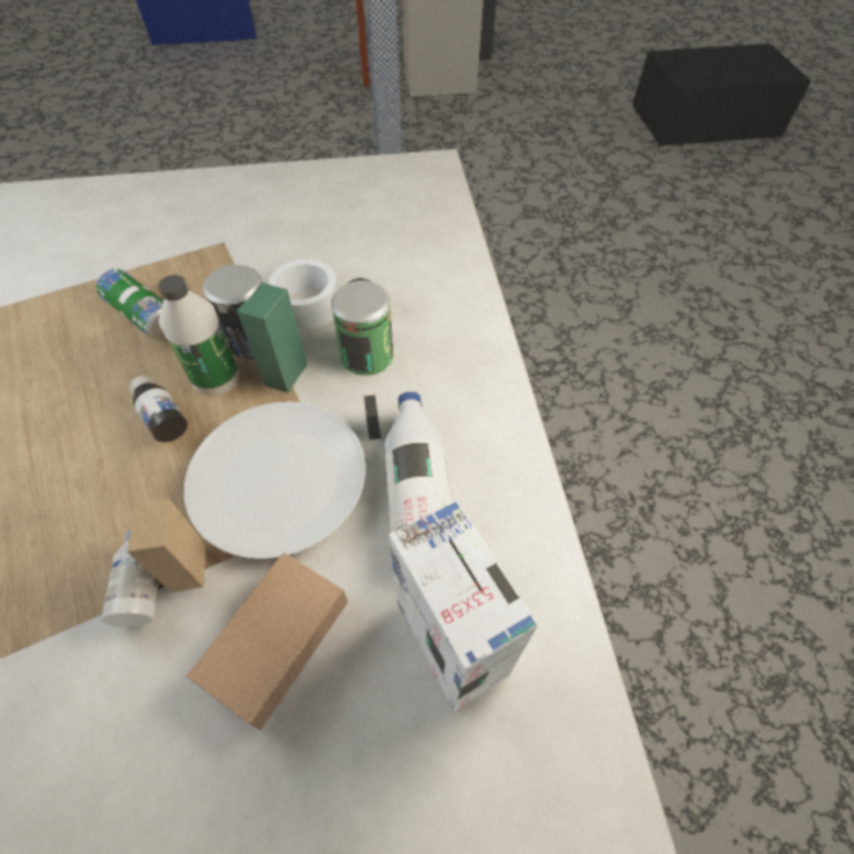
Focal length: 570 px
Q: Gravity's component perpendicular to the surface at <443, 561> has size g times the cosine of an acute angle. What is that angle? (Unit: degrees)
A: 0
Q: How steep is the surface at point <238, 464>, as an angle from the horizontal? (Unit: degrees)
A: 1
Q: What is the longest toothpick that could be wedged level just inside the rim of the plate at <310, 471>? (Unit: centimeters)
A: 20.5
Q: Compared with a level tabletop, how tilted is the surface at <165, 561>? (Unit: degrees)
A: 90
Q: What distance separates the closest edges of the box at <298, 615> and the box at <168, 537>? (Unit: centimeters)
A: 6.5
